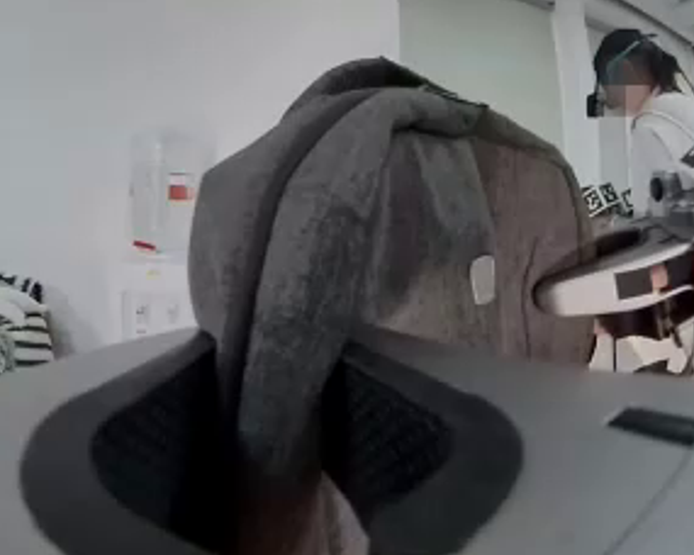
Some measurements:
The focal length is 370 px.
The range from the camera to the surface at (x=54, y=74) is 41 inches.
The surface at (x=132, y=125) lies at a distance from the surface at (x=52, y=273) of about 29 inches.
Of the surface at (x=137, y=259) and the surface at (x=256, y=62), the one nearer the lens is the surface at (x=137, y=259).
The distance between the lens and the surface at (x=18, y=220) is 45 inches.
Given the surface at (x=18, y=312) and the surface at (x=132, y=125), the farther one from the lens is the surface at (x=132, y=125).
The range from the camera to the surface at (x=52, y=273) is 49 inches.
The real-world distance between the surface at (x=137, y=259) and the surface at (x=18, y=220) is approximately 25 inches.
